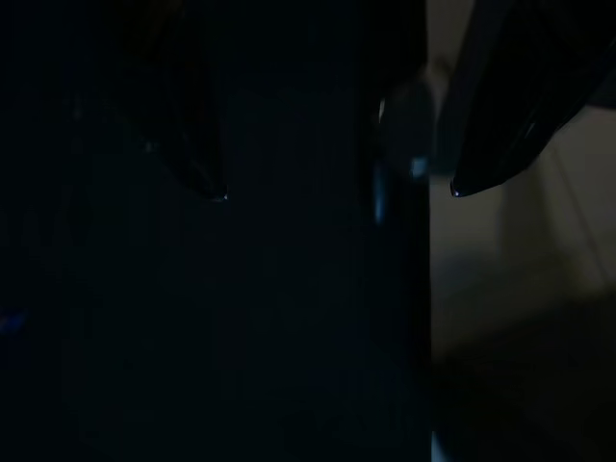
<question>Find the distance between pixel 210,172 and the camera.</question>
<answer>3.5 inches</answer>
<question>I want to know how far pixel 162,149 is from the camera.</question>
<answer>3.0 inches</answer>
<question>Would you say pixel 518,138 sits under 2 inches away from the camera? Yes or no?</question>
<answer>No</answer>
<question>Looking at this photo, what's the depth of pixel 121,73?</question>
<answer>2.5 inches</answer>
